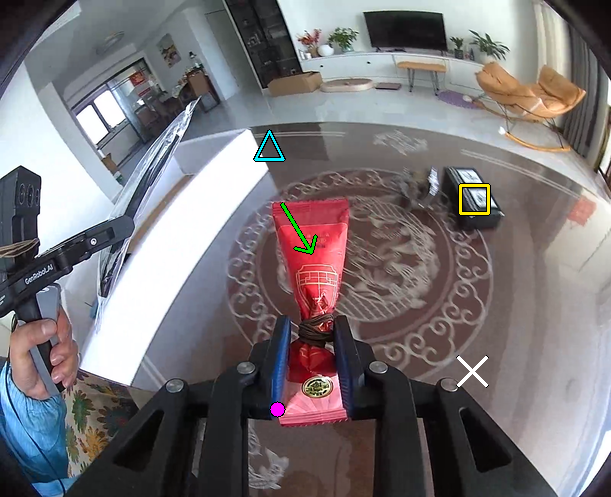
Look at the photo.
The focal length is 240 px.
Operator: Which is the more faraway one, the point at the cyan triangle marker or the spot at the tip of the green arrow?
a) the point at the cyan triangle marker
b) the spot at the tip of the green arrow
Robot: a)
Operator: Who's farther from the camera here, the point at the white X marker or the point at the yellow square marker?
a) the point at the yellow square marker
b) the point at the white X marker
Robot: a)
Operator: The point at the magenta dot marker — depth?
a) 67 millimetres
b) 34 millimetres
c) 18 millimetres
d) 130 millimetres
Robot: a)
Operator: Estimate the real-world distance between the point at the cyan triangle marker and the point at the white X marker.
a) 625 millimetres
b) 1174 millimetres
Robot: a)
